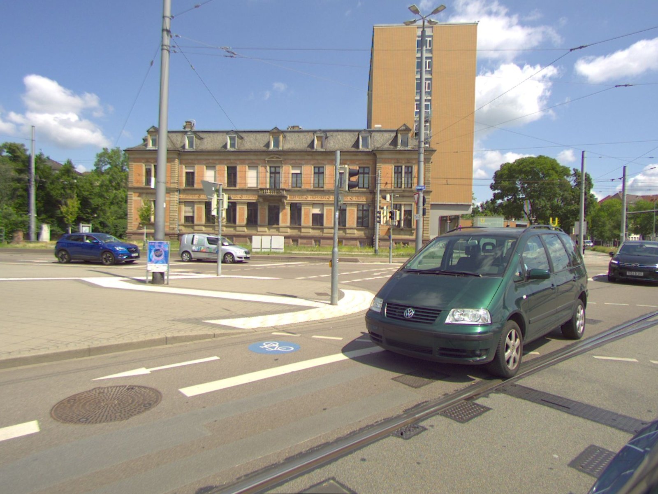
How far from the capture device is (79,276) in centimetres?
1289

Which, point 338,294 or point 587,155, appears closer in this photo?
point 338,294

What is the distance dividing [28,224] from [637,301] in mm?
53380

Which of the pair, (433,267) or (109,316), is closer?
(433,267)

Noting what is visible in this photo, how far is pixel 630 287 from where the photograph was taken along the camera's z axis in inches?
564

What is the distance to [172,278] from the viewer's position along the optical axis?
546 inches

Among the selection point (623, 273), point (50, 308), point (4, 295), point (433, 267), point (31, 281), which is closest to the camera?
point (433, 267)

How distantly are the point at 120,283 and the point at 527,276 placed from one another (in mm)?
10540

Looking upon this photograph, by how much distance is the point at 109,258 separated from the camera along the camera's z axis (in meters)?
20.1

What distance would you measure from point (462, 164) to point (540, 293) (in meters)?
72.0

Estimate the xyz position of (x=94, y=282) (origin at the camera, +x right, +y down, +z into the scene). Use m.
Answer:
(-6.78, 0.98, 11.50)

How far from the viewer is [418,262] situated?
6261 mm

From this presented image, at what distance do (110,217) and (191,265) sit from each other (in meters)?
47.5

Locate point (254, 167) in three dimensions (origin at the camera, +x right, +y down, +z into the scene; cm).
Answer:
(-879, -899, 4765)

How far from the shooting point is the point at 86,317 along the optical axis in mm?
6755

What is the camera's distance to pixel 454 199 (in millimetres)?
72810

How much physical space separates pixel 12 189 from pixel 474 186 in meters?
67.7

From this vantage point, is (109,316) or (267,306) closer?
(109,316)

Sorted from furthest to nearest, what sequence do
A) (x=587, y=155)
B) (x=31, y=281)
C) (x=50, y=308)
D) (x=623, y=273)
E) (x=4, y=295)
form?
(x=587, y=155) → (x=623, y=273) → (x=31, y=281) → (x=4, y=295) → (x=50, y=308)

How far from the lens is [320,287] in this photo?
42.3 ft

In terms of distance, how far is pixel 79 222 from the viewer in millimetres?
53026

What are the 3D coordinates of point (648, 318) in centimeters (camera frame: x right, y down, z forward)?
(641, 137, 853)

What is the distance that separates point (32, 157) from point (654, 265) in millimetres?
54804
